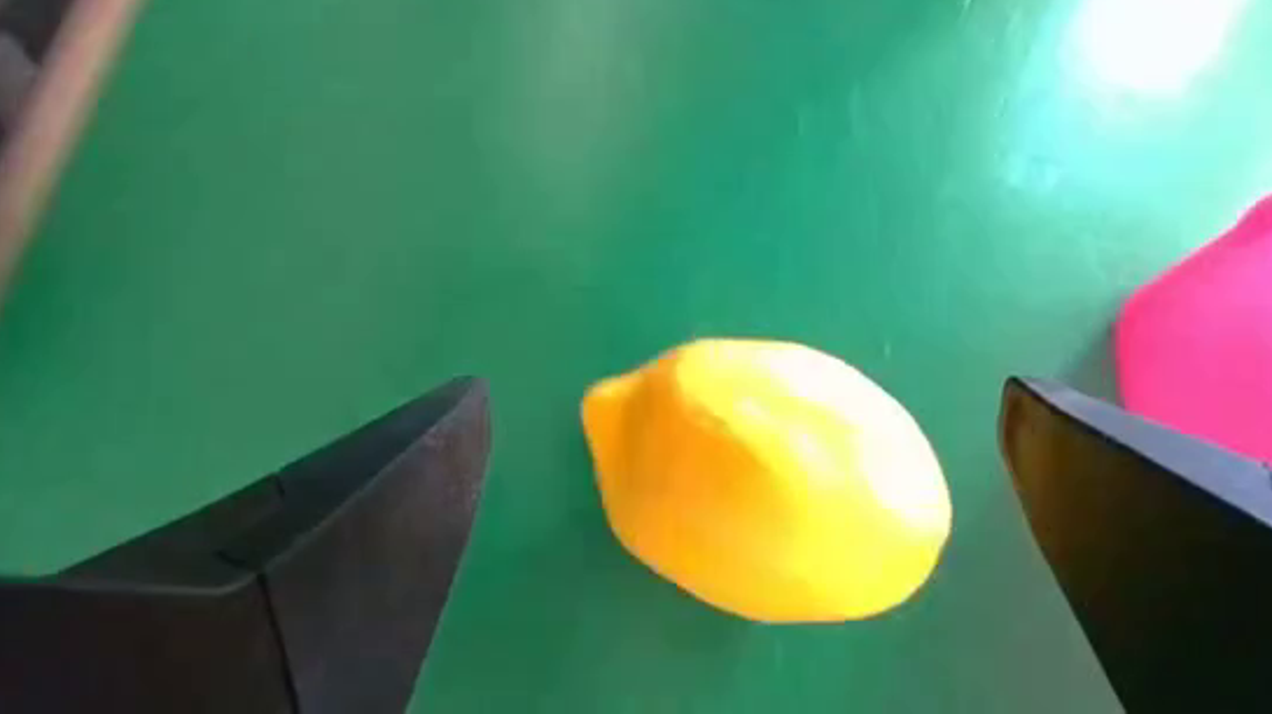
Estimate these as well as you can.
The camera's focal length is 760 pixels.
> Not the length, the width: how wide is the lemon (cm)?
6.0
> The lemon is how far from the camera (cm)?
11.6
